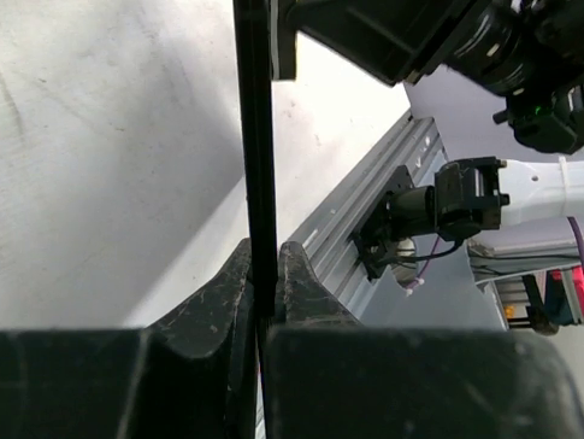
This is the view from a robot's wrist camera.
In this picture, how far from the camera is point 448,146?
about 85.5 cm
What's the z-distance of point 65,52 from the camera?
about 29.8 cm
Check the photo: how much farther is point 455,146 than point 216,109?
about 44.5 cm
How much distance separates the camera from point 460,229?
about 54.3 cm
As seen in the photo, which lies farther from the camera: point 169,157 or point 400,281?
point 400,281
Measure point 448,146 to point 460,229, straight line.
about 35.6 cm
